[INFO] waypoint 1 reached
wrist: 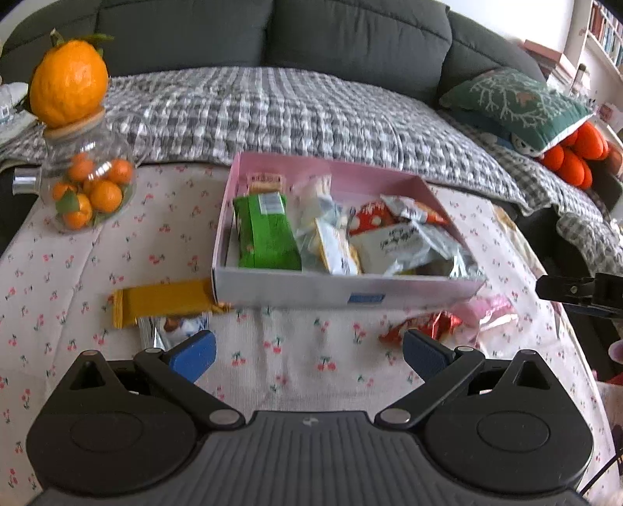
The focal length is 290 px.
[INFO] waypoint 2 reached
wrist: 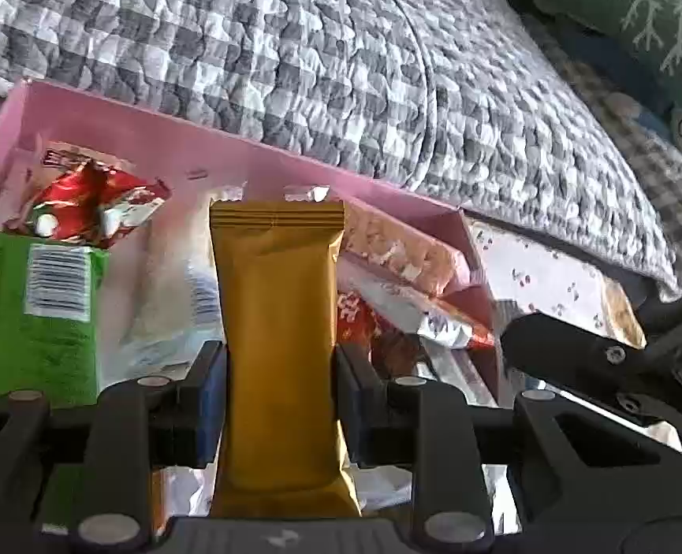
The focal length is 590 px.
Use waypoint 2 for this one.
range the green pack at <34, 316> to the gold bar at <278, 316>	0.08m.
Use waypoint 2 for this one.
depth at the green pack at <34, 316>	0.17m.
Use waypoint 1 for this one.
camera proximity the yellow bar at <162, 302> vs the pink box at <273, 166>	The yellow bar.
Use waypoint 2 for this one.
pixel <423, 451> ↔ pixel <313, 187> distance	0.23m.
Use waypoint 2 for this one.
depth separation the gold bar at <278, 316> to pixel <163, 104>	0.15m.
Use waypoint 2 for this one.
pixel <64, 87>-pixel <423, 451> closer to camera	Pixel <423, 451>.
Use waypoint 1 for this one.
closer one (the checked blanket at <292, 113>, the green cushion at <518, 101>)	The checked blanket.
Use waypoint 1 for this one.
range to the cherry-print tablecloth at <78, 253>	0.24m.
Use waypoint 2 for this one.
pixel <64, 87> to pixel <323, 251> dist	0.17m.
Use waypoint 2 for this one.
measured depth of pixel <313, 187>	0.30m.
